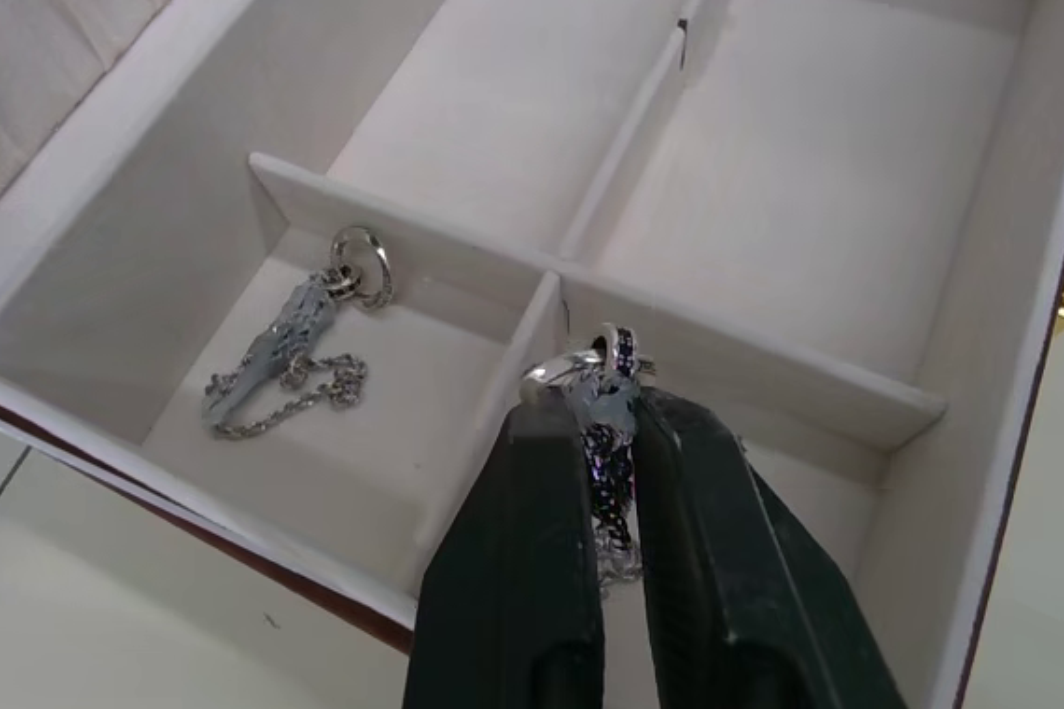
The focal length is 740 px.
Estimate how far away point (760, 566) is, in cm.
6.5
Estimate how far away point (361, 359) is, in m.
0.180
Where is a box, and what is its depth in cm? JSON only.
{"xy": [773, 133], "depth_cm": 19.7}
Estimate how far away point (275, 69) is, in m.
0.171
